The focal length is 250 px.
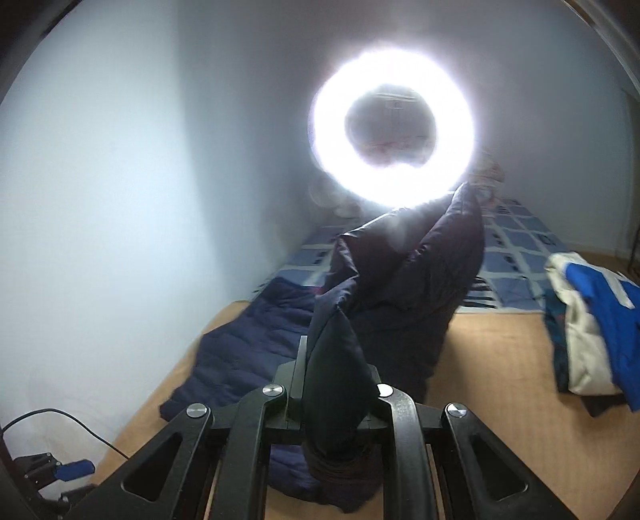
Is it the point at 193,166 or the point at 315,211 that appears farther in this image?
the point at 315,211

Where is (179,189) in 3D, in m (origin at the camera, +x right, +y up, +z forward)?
(-0.307, 0.187, 0.445)

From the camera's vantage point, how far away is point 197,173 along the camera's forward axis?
0.495 metres

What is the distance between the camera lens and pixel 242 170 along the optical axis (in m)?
0.665

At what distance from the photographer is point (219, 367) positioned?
34.4 centimetres

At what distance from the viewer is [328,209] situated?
976 mm

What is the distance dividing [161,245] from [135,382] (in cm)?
26.9

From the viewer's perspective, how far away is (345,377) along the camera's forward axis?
78 millimetres

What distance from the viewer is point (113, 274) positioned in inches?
11.82

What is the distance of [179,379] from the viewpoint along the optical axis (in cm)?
35.1

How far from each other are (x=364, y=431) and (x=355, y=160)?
48.2 centimetres

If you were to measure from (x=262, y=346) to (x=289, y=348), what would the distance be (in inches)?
1.83

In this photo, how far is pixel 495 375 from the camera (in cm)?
25.5

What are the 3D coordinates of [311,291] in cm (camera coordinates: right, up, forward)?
(-2.0, -3.1, 48.5)

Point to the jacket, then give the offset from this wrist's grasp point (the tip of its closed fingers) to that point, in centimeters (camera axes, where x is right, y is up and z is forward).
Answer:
(248, 344), offset (-12.2, -7.7, 25.3)

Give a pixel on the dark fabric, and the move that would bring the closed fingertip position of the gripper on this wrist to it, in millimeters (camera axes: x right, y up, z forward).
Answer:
(336, 360), offset (4, 7, -47)

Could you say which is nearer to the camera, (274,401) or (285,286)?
(274,401)

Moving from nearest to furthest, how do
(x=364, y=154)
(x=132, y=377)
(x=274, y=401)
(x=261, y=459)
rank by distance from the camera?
(x=261, y=459) < (x=274, y=401) < (x=132, y=377) < (x=364, y=154)

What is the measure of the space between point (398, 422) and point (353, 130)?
499 mm
